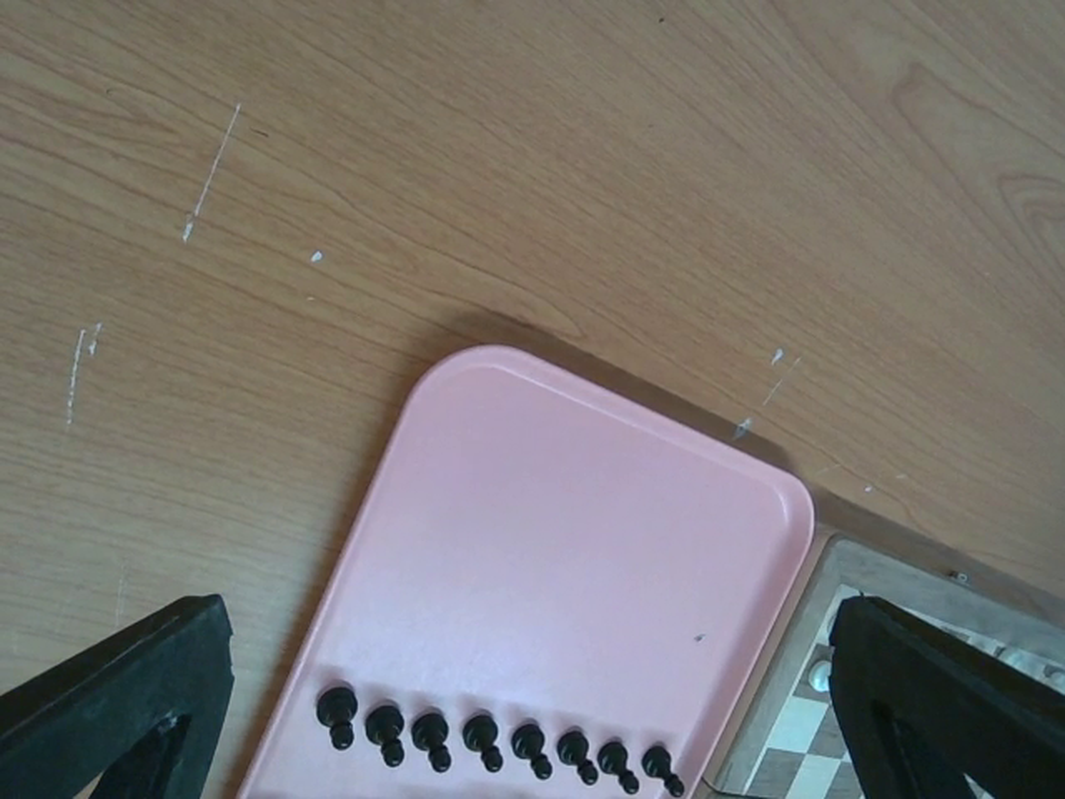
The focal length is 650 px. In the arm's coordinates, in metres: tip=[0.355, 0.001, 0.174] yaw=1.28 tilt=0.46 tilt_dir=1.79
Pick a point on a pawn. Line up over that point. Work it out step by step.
Pawn: pixel (526, 741)
Where the gripper would land: (358, 411)
Offset right in the picture ~ 0.065 m
Offset up in the picture ~ -0.157 m
Picture right, in the arm's axes = (cos(yaw), sin(yaw)) = (cos(1.28), sin(1.28)) = (0.287, 0.958)
Picture up, in the arm's axes = (-sin(yaw), cos(yaw)) = (-0.958, 0.287)
Move = offset right * picture right + offset up * picture up = 0.065 * (0.287, 0.958) + (-0.157) * (-0.958, 0.287) = (0.169, 0.017) m
Goal = tip + move = (0.355, 0.001) + (0.169, 0.017) = (0.524, 0.018) m
Length of the move = sqrt(0.169**2 + 0.017**2) = 0.170 m
Lined up before the move (within 0.02 m)? 0.170 >= 0.02, so no
